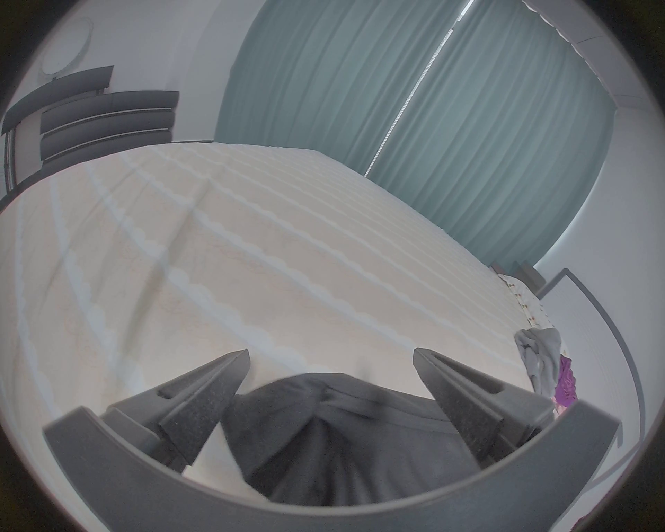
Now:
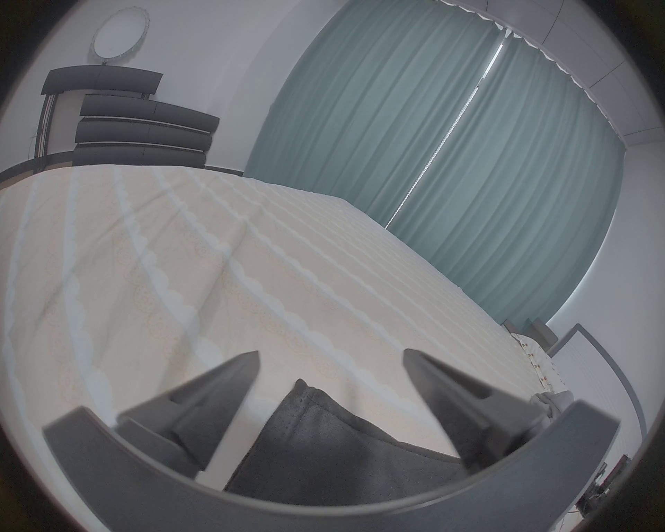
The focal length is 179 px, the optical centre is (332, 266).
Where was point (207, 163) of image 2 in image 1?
[174, 139]
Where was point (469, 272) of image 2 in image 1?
[454, 214]
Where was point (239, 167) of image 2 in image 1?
[208, 137]
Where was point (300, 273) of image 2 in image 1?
[260, 213]
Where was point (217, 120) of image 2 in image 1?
[176, 93]
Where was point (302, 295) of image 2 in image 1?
[261, 229]
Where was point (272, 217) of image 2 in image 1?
[235, 172]
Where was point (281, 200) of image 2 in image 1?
[245, 157]
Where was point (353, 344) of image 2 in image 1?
[309, 265]
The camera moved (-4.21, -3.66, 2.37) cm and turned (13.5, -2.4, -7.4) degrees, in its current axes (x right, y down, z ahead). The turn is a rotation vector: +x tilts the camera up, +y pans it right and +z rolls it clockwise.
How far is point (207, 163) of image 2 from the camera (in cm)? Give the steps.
In image 1: (174, 139)
Lens distortion: too large to triangulate
Depth ≈ 139.0 cm
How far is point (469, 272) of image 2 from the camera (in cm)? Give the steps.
In image 1: (454, 214)
Lens distortion: too large to triangulate
Depth ≈ 114.9 cm
